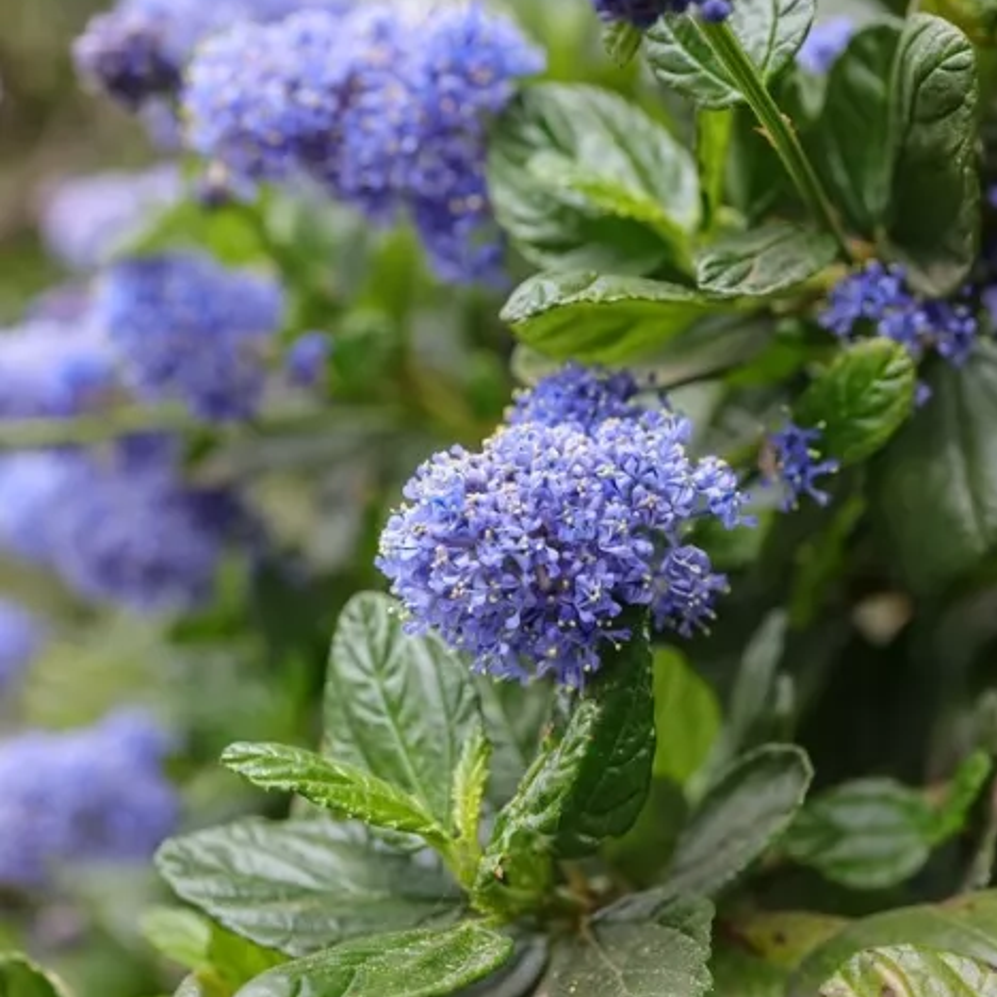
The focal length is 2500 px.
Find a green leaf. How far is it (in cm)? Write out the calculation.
Location: (303, 883)
Edges: (156, 863), (456, 900)
Apparent size = √((456 − 156)² + (900 − 863)²) = 302 px
Physical size ≈ 3.3 cm
Depth = focal length × physical size ÷ apparent size = 2500 × 3.3 ÷ 302 = 27.3 cm
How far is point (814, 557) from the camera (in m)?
0.313
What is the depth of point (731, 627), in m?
0.332
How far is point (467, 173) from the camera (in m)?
0.313
